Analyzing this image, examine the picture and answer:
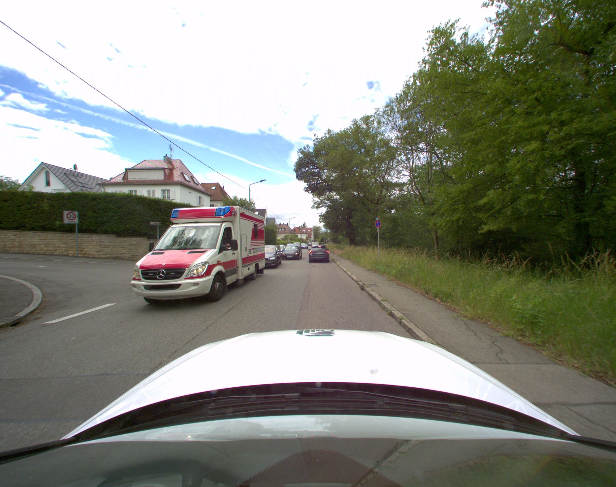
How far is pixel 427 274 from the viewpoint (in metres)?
6.98

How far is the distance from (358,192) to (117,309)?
21.9 m

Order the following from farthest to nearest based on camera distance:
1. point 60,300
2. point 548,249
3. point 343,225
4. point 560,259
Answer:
point 343,225 → point 548,249 → point 560,259 → point 60,300

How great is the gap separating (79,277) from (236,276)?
25.5ft

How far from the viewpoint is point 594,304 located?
10.3 ft

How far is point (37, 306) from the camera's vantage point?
19.5 feet

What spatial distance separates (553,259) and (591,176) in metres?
3.65

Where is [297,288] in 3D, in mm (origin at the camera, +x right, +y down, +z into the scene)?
(-519, 1575, 7983)

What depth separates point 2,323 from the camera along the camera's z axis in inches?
188

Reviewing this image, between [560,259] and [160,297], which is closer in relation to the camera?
[160,297]

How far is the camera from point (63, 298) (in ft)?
22.9

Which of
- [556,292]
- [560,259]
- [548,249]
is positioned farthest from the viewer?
[548,249]

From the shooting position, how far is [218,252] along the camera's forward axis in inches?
253

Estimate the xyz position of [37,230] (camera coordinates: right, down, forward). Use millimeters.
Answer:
(-19490, -844, 16360)

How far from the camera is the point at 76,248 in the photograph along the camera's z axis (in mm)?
16082

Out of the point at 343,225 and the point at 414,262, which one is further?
the point at 343,225

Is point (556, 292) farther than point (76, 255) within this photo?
No

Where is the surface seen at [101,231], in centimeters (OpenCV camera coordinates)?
(-1464, -74, 1599)

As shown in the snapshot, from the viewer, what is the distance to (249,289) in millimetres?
7735

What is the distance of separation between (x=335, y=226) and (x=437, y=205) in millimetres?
22855

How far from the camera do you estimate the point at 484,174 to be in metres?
9.00

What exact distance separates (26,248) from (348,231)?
102ft

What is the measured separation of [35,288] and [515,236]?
19272 mm
